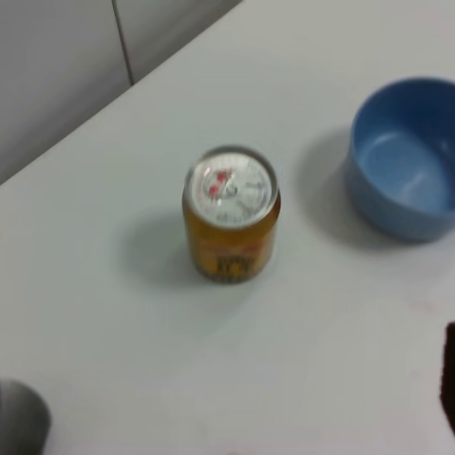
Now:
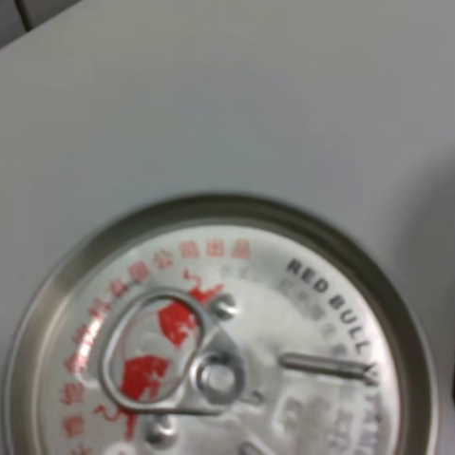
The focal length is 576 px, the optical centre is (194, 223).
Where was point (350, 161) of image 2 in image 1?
[286, 135]
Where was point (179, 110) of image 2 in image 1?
[210, 115]
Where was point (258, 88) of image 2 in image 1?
[246, 103]
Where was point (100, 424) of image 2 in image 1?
[204, 199]
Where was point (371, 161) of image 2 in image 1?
[295, 135]
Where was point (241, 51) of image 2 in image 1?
[238, 85]
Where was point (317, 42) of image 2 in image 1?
[273, 79]
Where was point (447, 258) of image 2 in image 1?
[324, 173]
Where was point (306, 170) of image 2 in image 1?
[267, 139]
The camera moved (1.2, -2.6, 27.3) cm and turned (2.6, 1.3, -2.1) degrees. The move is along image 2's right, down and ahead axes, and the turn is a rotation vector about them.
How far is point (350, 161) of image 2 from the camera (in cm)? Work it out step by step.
Same point in image 1: (286, 135)
Lens distortion: small
Without the rotation = (286, 135) rotated by (-2.6, -1.3, 2.1) degrees = (275, 165)
Shift in x = 275 - 350 = -75 px
Pixels from centre = 275 - 194 = 81 px
Depth = (focal length * move right - pixels from centre * move ahead) / shift = (576 * 1.2 - 81 * 27.3) / (-75) = (691.2 - 2211.3) / (-75) = -1520.1 / (-75) = 20.3 cm
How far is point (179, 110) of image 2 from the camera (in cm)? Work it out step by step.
Same point in image 1: (210, 115)
Lens distortion: small
Without the rotation = (210, 115) rotated by (-2.6, -1.3, 2.1) degrees = (200, 142)
Shift in y = 142 - 110 = 32 px
Pixels from centre = 142 - 223 = -81 px
Depth = (focal length * move down - pixels from centre * move ahead) / shift = (576 * (-2.6) - (-81) * 27.3) / 32 = (-1497.6 - (-2211.3)) / 32 = 713.7 / 32 = 22.3 cm
